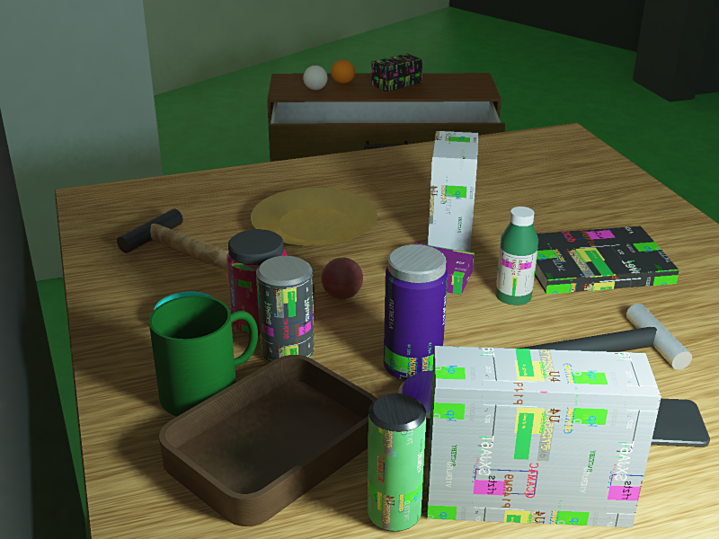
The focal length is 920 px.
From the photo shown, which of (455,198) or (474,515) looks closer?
(474,515)

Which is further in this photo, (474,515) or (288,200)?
(288,200)

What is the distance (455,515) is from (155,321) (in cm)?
39.2

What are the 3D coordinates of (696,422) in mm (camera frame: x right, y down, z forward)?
(374, 170, 1025)

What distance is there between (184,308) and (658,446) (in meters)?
0.549

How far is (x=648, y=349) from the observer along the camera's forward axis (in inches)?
45.62

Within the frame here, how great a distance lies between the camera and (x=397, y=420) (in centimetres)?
83.3

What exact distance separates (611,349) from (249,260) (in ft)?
1.497

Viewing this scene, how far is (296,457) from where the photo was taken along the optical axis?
982 millimetres

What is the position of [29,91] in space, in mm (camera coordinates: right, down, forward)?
(-874, -472, 2445)

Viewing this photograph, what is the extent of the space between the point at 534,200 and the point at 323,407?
0.625 m

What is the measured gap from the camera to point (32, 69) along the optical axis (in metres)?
2.421

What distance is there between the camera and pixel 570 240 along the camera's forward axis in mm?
1352

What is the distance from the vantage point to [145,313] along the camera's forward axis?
1.222 m

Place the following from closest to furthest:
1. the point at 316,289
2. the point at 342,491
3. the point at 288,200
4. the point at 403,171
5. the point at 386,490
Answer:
1. the point at 386,490
2. the point at 342,491
3. the point at 316,289
4. the point at 288,200
5. the point at 403,171

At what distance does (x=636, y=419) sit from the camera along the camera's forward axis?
2.734 ft

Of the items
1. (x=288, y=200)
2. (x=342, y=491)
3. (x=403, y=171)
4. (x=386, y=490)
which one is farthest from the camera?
(x=403, y=171)

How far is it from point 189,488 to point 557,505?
36.8cm

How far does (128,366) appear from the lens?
1122 mm

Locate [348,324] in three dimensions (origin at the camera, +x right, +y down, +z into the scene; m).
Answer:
(-0.015, 0.072, 1.202)

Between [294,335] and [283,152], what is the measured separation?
53.82 inches

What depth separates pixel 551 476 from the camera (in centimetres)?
87.3
